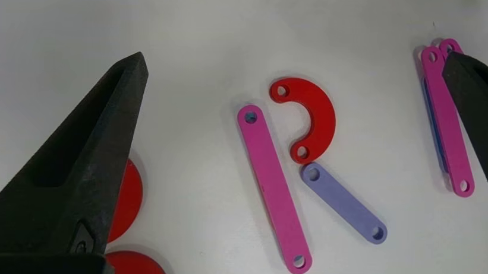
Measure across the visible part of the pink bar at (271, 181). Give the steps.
Actual size ≈ 13.3 cm
Endpoints: (246, 105), (302, 273)
Size in pixels = √((302 − 246)² + (273 − 105)²) = 177 px
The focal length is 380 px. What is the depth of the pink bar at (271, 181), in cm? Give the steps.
Depth = focal length × actual size ÷ size in pixels = 380 × 13.3 ÷ 177 = 28.6 cm
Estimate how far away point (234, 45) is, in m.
0.307
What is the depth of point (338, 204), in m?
0.300
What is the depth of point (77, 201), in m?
0.075
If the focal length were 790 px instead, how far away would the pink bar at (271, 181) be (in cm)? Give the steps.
Depth = focal length × actual size ÷ size in pixels = 790 × 13.3 ÷ 177 = 59.4 cm
